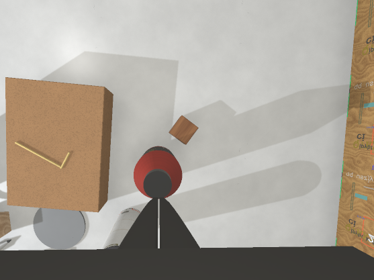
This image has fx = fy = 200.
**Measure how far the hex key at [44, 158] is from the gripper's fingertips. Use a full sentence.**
Distance from the claw tips to the hex key at [44, 158] is estimated at 0.231 metres.

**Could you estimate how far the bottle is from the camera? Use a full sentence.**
The photo places the bottle at a depth of 0.206 metres.

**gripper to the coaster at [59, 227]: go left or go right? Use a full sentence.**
With respect to the fingers, the coaster is located on the left.

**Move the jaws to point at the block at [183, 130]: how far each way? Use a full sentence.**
Aligning the claw with the block at [183, 130] in the end effector's frame takes 0.041 metres to the right and 0.065 metres up.

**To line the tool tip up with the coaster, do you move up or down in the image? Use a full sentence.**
For the jaws to point directly at the coaster, the camera frame direction is down.

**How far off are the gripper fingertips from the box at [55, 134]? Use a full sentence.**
Measured from the fingertips, the box at [55, 134] is 0.226 metres away.

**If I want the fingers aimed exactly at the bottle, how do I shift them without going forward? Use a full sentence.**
Getting the TCP in line with the bottle takes 0.000 metres to the left and 0.009 metres up.

